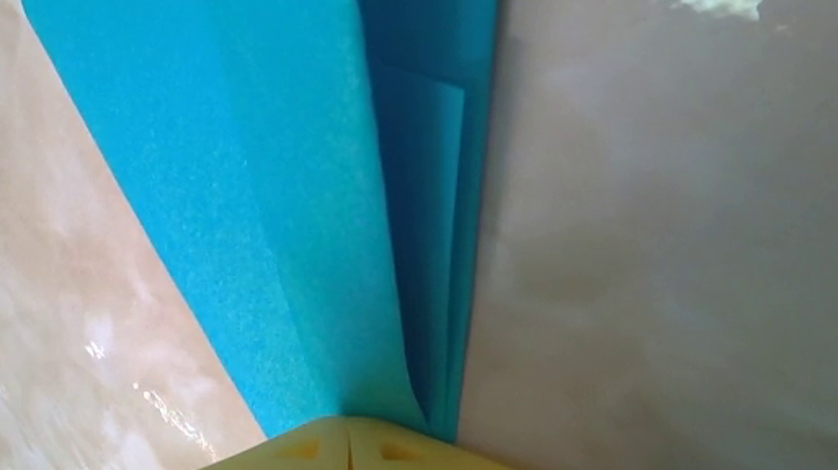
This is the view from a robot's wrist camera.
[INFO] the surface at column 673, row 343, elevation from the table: 0.0cm
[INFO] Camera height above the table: 6.2cm
